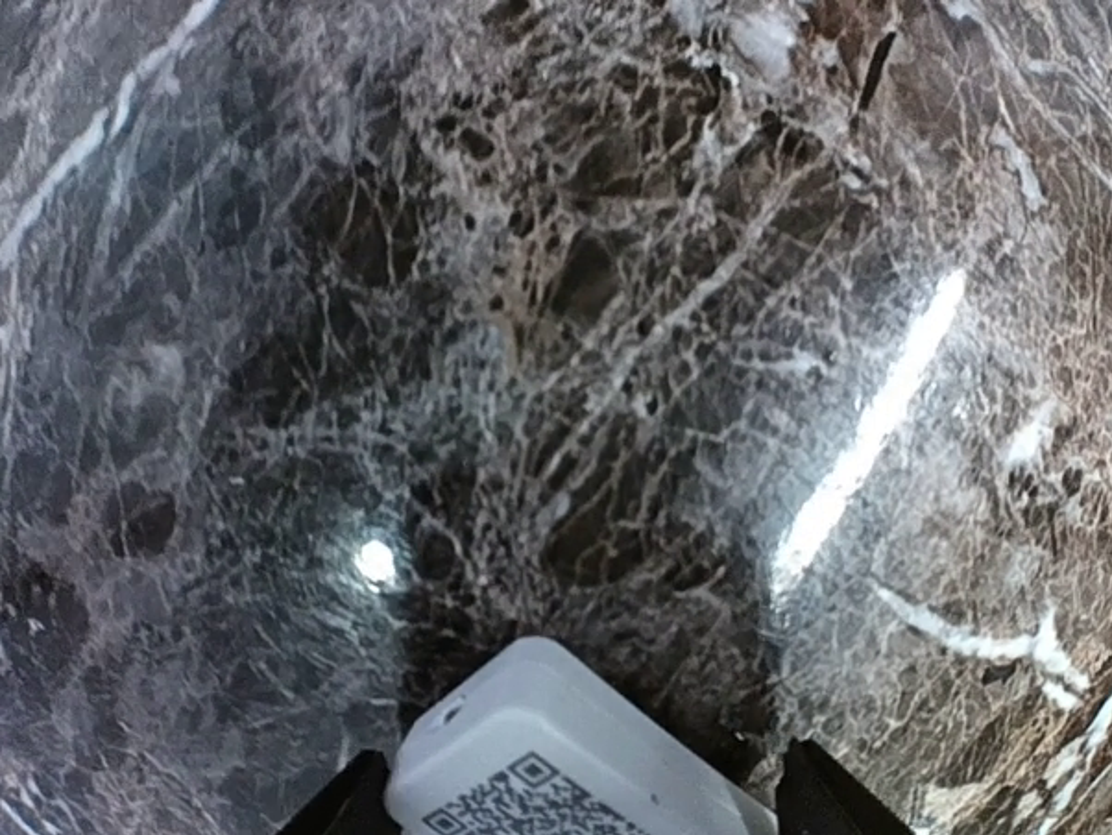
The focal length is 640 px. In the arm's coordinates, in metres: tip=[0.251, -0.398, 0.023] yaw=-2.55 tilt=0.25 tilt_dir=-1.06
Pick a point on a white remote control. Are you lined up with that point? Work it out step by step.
White remote control: at (531, 776)
Where the gripper would land: (590, 782)
Gap right in the picture ≈ -0.009 m
Gap up in the picture ≈ 0.010 m
Picture right, in the arm's axes = (cos(yaw), sin(yaw)) = (cos(-2.55), sin(-2.55)) = (-0.830, -0.558)
Picture up, in the arm's axes = (-sin(yaw), cos(yaw)) = (0.558, -0.830)
Move = gap right × picture right + gap up × picture up = -0.009 × (-0.830, -0.558) + 0.010 × (0.558, -0.830) = (0.013, -0.003) m
New position = tip + move = (0.251, -0.398) + (0.013, -0.003) = (0.264, -0.401) m
Length of the move = √(0.013² + (-0.003)²) = 0.013 m
Lined up (within 0.02 m)? 0.013 < 0.02, so yes
